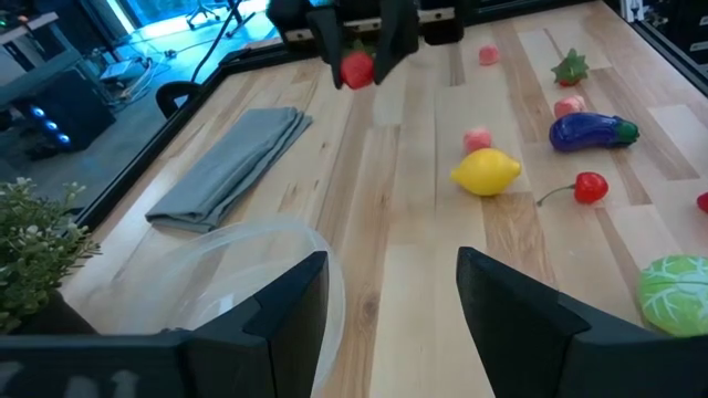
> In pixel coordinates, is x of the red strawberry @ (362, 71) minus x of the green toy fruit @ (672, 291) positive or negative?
Negative.
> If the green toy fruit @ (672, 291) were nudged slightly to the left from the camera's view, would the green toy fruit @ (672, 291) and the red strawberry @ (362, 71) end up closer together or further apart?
Closer together.
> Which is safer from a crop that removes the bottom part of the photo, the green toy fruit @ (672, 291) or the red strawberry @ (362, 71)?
The red strawberry.
